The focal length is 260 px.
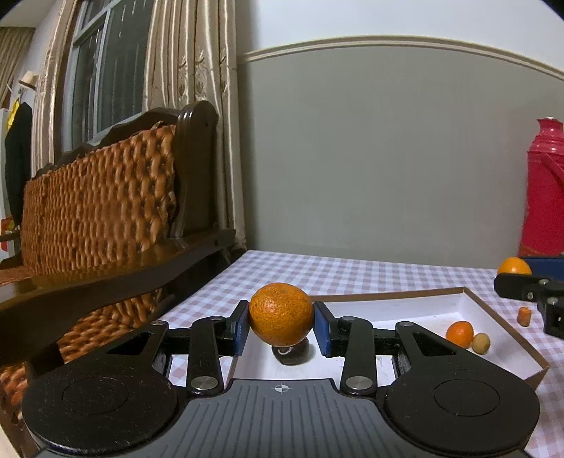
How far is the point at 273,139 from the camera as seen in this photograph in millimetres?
654

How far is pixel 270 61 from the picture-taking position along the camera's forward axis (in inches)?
23.38

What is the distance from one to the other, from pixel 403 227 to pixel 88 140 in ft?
5.39

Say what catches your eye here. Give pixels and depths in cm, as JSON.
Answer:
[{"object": "bench", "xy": [106, 211], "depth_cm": 64.5}, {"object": "tray", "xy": [402, 306], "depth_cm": 34.6}]

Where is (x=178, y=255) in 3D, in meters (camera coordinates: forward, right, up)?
(0.476, -0.197, -0.024)

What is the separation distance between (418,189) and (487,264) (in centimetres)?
27.5

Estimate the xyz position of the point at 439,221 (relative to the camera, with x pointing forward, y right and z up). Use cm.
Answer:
(55.2, 38.0, 5.1)

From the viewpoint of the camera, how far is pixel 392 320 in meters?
0.35

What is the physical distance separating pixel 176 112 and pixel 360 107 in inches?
18.45

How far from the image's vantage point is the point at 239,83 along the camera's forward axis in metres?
0.64

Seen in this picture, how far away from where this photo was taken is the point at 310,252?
2.290 feet

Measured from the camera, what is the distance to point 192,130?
1.828 ft

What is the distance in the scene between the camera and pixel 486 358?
0.24 metres

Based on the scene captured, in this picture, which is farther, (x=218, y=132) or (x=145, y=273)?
(x=218, y=132)

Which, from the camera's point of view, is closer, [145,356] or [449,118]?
[145,356]

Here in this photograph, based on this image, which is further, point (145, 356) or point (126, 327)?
point (126, 327)

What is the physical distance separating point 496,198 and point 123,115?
4.990 ft

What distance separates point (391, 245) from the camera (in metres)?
0.61
